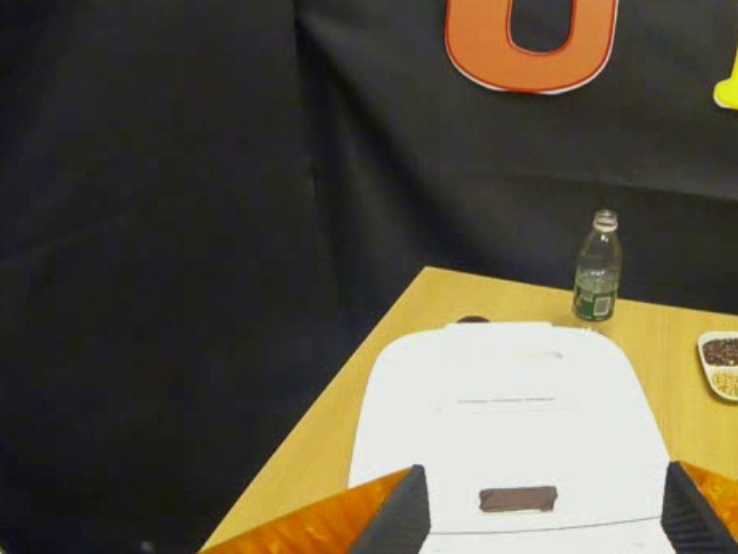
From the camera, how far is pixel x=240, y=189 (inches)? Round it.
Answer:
33 inches
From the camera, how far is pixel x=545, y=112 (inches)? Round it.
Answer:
28 inches
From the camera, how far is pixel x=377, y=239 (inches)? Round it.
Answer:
38 inches
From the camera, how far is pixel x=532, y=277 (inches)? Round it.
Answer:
33 inches
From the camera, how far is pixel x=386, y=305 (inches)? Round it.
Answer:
40 inches
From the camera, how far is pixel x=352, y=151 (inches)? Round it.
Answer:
35 inches
